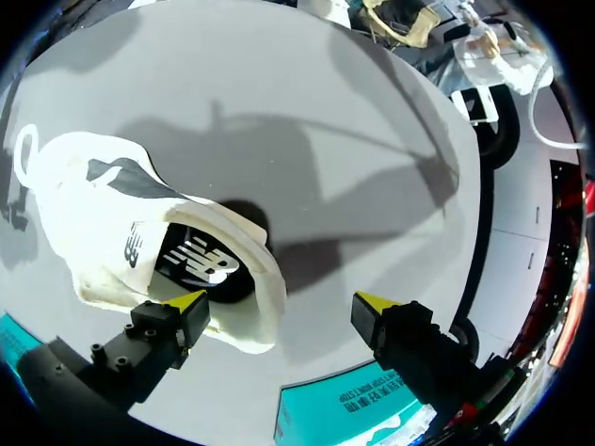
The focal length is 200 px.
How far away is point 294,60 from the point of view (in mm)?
189

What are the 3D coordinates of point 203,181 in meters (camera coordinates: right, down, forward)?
(-0.091, -0.041, 0.176)

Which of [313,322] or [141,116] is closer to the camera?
[141,116]

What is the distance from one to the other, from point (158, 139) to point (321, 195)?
0.618ft

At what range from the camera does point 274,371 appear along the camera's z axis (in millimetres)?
235

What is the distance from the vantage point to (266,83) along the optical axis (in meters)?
0.183

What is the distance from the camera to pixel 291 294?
22.7cm

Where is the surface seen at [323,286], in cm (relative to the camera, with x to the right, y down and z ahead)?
(3.3, 8.0, 24.2)

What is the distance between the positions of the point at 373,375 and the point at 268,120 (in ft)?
1.446

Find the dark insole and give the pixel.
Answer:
(199,265)

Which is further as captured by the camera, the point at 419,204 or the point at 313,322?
the point at 419,204

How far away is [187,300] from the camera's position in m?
0.082

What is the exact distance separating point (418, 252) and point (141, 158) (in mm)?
427

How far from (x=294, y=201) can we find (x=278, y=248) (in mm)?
54

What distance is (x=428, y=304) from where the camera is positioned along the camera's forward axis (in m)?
0.366

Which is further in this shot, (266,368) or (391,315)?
(266,368)

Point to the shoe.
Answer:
(108, 224)

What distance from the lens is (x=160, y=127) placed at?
0.150 meters

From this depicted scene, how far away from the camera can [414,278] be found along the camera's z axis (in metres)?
0.319
